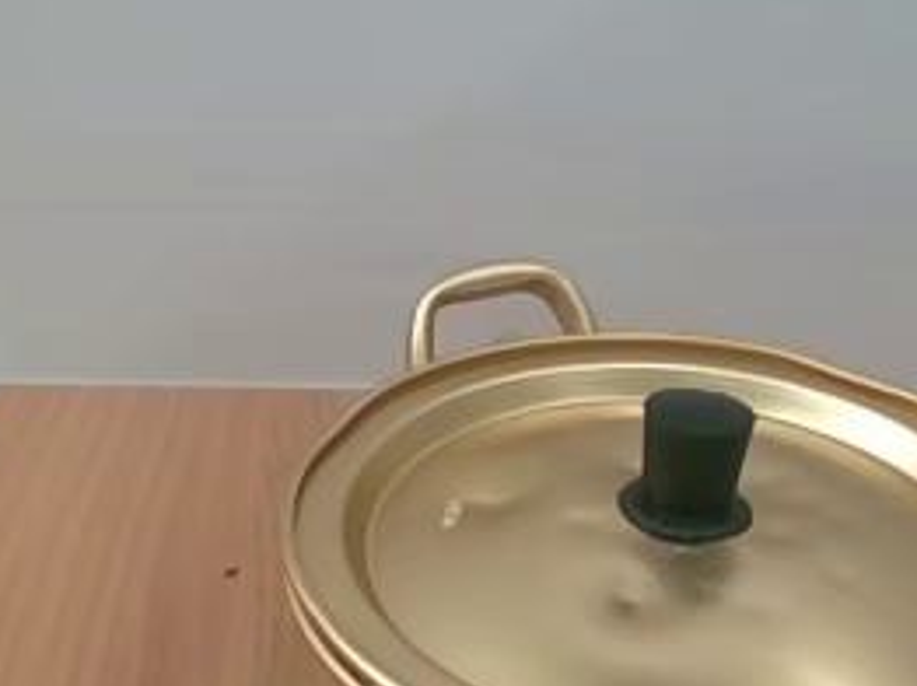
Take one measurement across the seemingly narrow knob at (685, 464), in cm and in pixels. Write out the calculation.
Physical size: about 3.2 cm
Edge pixels: (682, 544), (688, 390)
Apparent size = sqrt((688 - 682)^2 + (544 - 390)^2) = 154 px
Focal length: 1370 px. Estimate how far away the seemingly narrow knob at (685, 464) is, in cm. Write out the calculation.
Depth = focal length * physical size / apparent size = 1370 * 3.2 / 154 = 28.5 cm
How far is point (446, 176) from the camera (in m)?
0.455
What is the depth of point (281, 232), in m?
0.464
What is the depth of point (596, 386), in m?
0.344
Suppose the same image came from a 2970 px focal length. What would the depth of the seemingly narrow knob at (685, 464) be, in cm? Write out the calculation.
Depth = focal length * physical size / apparent size = 2970 * 3.2 / 154 = 61.7 cm
